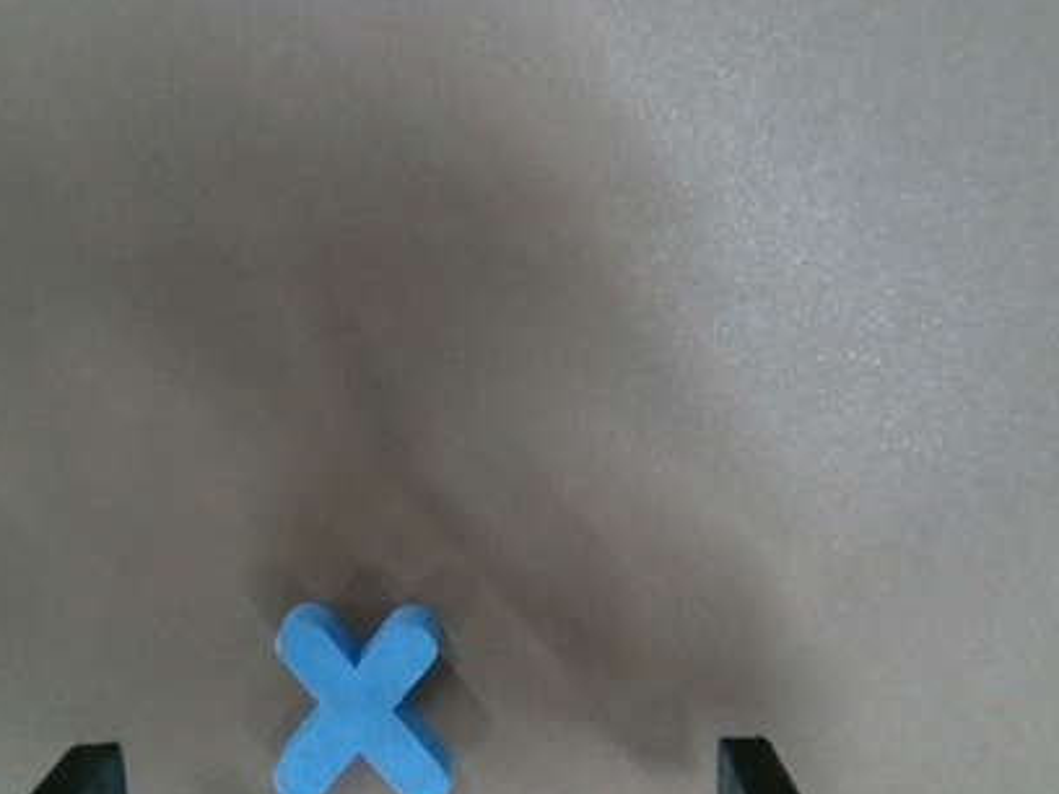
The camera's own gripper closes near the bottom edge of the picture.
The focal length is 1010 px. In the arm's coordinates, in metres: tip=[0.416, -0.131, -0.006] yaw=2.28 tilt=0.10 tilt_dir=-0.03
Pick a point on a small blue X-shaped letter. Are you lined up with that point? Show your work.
Small blue X-shaped letter: at (367, 720)
Where the gripper would land: (425, 758)
Error right in the image ≈ -0.009 m
Error up in the image ≈ 0.006 m
Image right, in the arm's axes = (cos(yaw), sin(yaw)) = (cos(2.28), sin(2.28)) = (-0.651, 0.759)
Image up, in the arm's axes = (-sin(yaw), cos(yaw)) = (-0.759, -0.651)
Move = error right * image right + error up * image up = -0.009 * (-0.651, 0.759) + 0.006 * (-0.759, -0.651) = (0.001, -0.011) m
New position = tip + move = (0.416, -0.131) + (0.001, -0.011) = (0.417, -0.142) m
Length of the move = sqrt(0.001^2 + (-0.011)^2) = 0.011 m
Lined up (within 0.02 m)? 0.011 < 0.02, so yes
